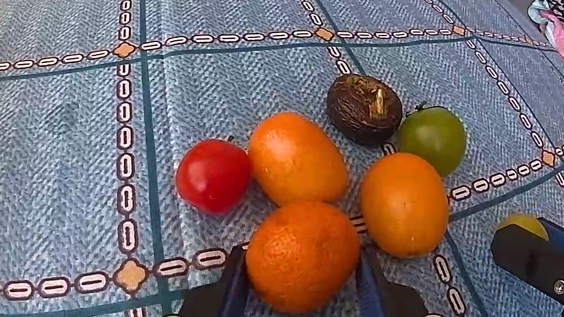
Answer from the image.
<question>Does the red tomato at pixel <214, 171> measure wider than 0.6 inches?</question>
<answer>yes</answer>
<question>On the image's horizontal axis, does the roundish orange at pixel <402, 194> fall left or right of the red tomato at pixel <214, 171>?</question>
<answer>right</answer>
